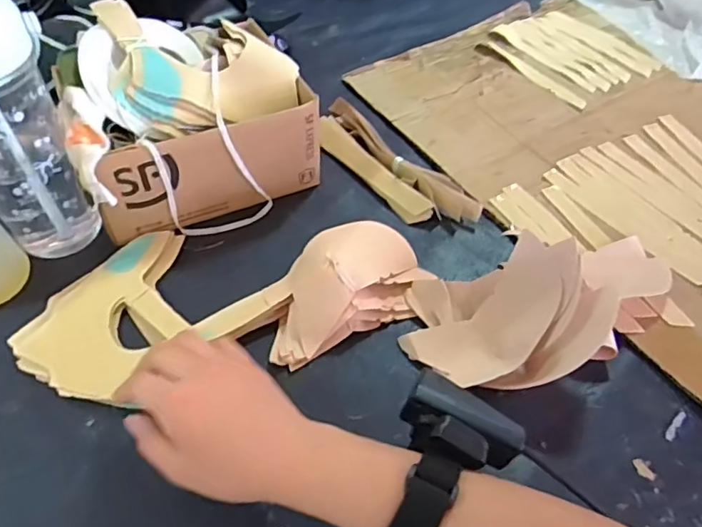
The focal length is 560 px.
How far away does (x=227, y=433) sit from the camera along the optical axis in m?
0.305

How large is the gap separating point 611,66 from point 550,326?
1.415ft

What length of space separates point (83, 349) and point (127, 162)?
0.500ft

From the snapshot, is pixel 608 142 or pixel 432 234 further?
pixel 608 142

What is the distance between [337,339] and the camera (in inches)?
17.44

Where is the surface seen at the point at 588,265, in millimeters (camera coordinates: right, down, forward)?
(210, 2, 499)

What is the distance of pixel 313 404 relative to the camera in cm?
42.0

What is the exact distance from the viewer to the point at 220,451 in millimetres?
303

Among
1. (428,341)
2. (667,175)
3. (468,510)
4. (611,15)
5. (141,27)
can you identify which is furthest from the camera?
(611,15)

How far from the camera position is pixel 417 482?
0.979 ft

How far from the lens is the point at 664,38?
2.375 ft

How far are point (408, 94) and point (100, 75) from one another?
337mm

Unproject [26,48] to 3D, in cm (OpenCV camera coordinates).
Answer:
(-22.9, -15.1, 39.1)

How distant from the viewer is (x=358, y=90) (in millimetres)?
656

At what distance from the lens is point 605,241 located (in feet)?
1.689

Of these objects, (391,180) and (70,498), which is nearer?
(70,498)

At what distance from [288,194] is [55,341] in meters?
0.246

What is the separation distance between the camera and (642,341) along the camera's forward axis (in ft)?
1.462

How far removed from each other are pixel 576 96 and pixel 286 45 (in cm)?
36.5

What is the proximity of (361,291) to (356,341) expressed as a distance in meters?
0.043

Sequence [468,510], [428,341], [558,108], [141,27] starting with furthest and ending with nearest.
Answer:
[558,108] > [141,27] > [428,341] > [468,510]

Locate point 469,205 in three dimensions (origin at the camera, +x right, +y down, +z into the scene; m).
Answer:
(0.110, -0.054, 0.525)

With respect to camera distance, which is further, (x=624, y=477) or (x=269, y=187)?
(x=269, y=187)
